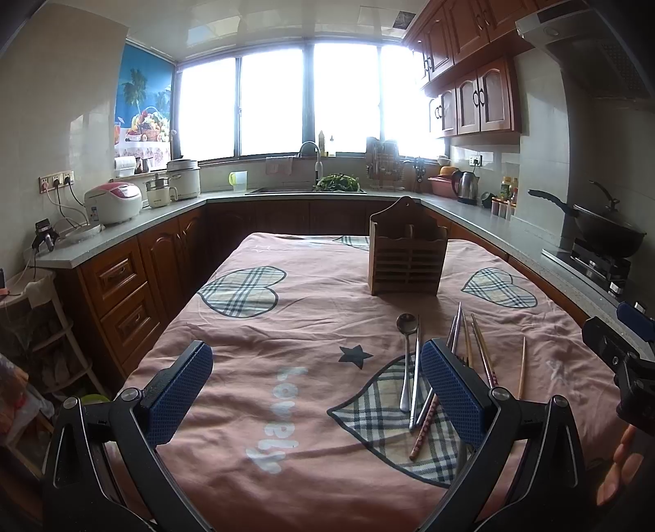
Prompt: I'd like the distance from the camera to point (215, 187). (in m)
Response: about 2.075 m

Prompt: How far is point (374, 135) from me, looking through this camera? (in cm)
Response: about 201.0 cm

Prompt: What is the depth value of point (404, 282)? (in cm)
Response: about 46.9 cm

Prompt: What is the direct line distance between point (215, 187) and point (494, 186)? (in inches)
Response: about 88.4 in

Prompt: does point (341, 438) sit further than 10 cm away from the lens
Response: yes

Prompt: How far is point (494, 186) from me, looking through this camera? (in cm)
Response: about 133.0 cm

